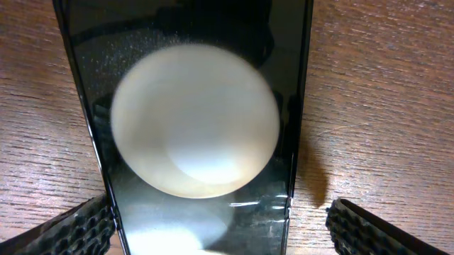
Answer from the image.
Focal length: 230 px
Query: how far to strafe and how far to raise or lower to aim at the phone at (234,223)
A rough figure will do. Say it as you would aloud.
Result: right zero centimetres, down one centimetre
